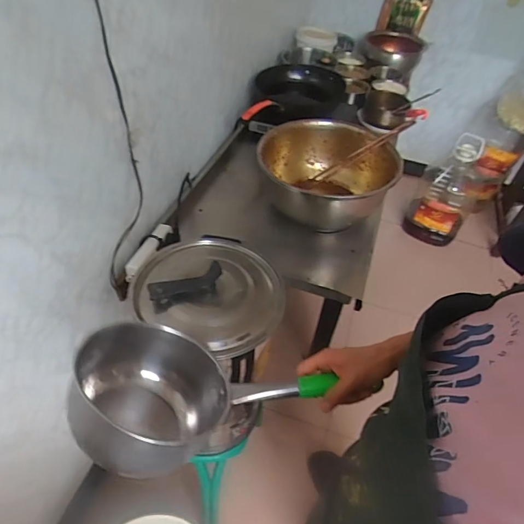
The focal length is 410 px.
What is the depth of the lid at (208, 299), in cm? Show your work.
Opposite edges: (131, 299), (286, 299)
Actual span ≈ 25.8 cm
Span in pixels = 286 − 131 = 155 px
Depth = focal length × actual span / span in pixels = 410 × 25.8 / 155 = 68.2 cm
